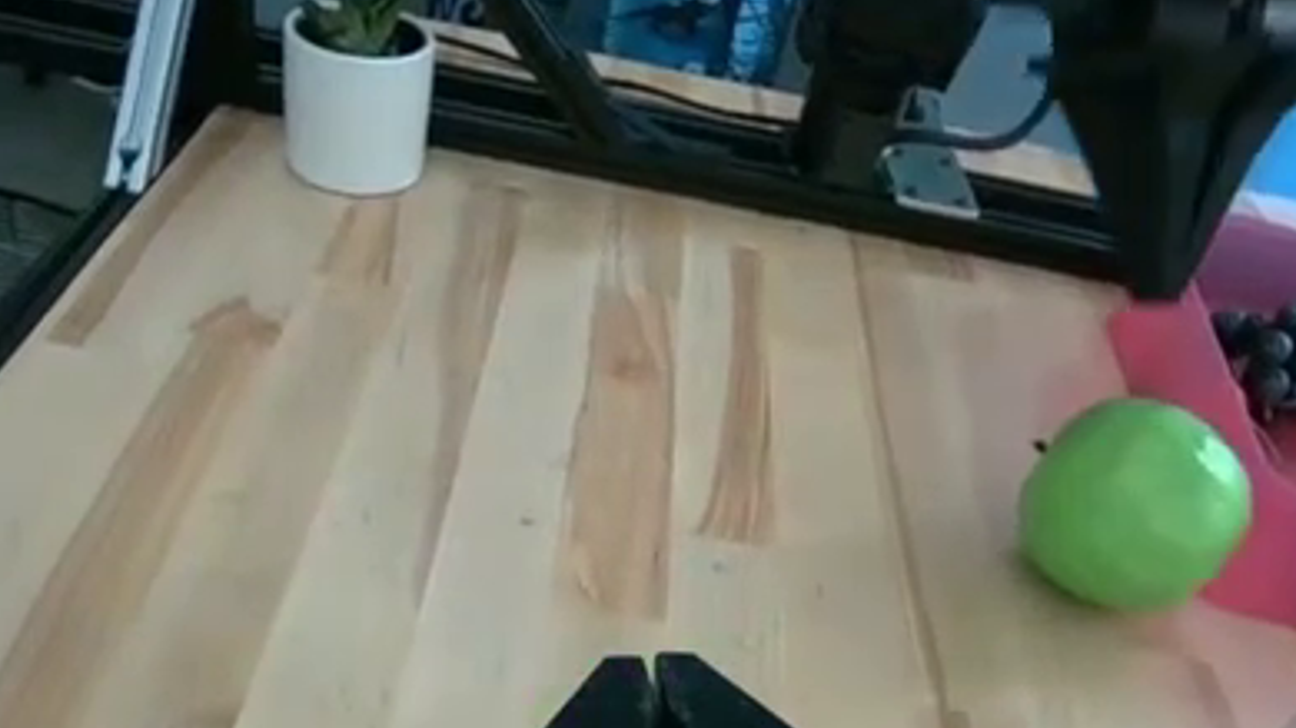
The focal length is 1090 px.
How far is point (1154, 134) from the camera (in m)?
0.30
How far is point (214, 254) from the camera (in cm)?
51.0
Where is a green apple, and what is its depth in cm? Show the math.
Pixel: (1141, 500)
Edges: (1070, 592), (1200, 419)
Apparent size = √((1200 − 1070)² + (592 − 419)²) = 216 px
True size ≈ 7.7 cm
Distance = focal length × true size / apparent size = 1090 × 7.7 / 216 = 38.9 cm
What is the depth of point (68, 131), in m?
2.22
